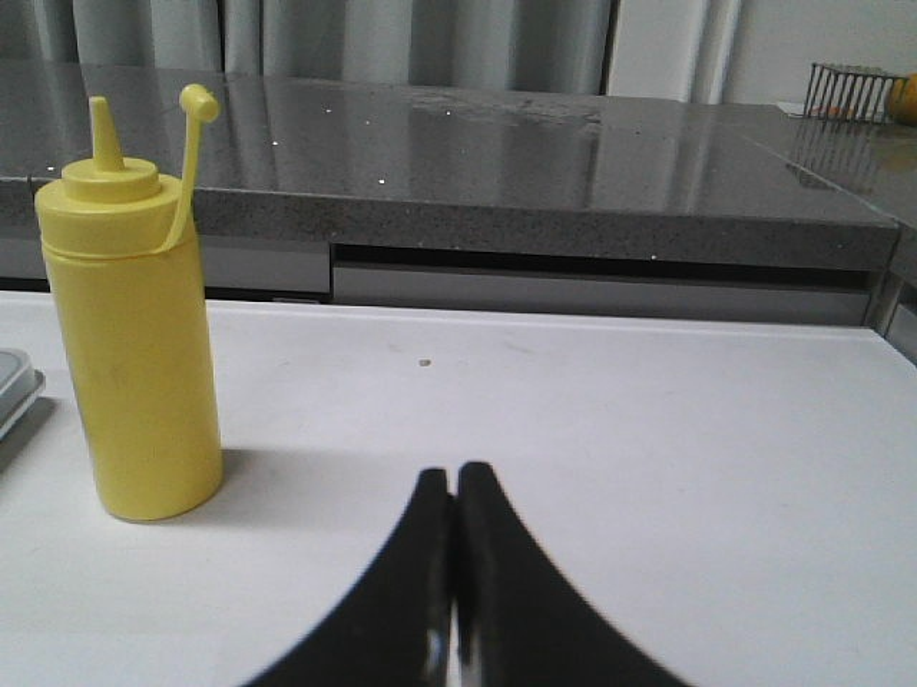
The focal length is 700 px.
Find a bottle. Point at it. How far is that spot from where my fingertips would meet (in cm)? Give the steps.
Where the fingertips would meet: pixel (473, 520), depth ≈ 11.7 cm
Bottle: pixel (119, 236), depth ≈ 29.3 cm
Ahead = object depth − fingertip depth = 29.3 − 11.7 = 17.6 cm
Right of the fingertips ≈ -14.1 cm
Down from the fingertips ≈ -6.9 cm
Distance = √(ahead² + right² + down²) = √(17.6² + (-14.1)² + (-6.9)²) = 23.6 cm
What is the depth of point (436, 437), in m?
0.437
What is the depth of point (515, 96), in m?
1.039
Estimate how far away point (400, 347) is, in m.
0.536
